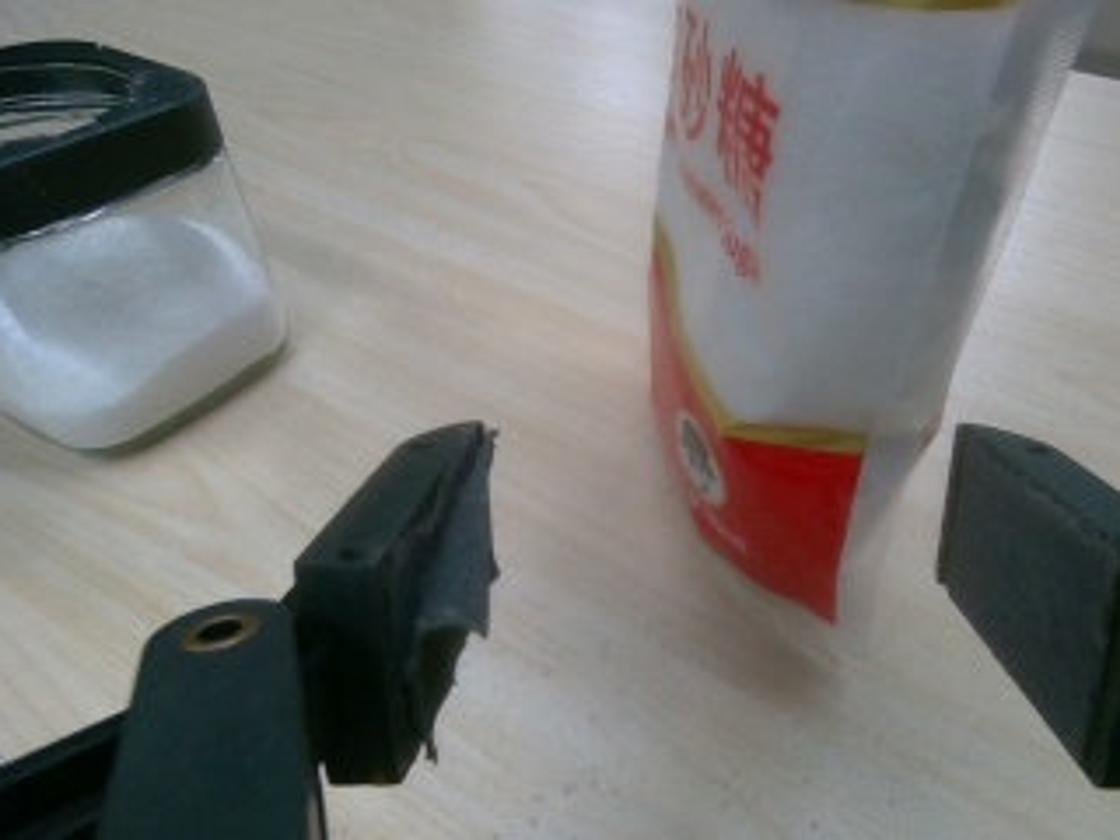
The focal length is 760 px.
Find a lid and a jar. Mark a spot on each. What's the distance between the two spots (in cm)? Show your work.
Lid: pixel (36, 113), depth ≈ 19.6 cm
Jar: pixel (89, 285), depth ≈ 18.2 cm
Gap in the image plane ≈ 5.3 cm
Depth gap = 19.6 - 18.2 = 1.4 cm
Straight-line distance = √(gap in the image plane² + depth gap²) = √(5.3² + 1.4²) = 5.5 cm
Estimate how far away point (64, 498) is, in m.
0.21
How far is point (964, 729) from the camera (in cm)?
16.5
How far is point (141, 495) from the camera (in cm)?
20.8
